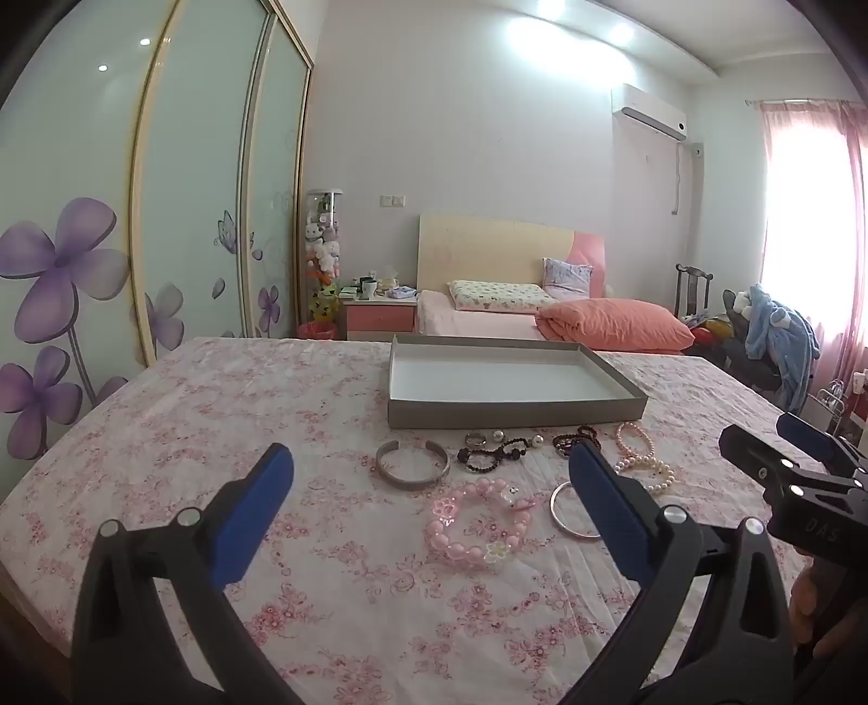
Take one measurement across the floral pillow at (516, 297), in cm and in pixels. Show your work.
Actual size ≈ 66.7 cm
Endpoints: (451, 294), (555, 300)
Size in pixels = √((555 - 451)² + (300 - 294)²) = 104 px
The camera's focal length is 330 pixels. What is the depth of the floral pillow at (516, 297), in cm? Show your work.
Distance = focal length · actual size / size in pixels = 330 · 66.7 / 104 = 211.6 cm
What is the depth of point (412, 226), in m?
2.262
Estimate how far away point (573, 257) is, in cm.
234.4
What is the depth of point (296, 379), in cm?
43.2
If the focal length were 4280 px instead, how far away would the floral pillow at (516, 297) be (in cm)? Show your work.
Distance = focal length · actual size / size in pixels = 4280 · 66.7 / 104 = 2745.0 cm
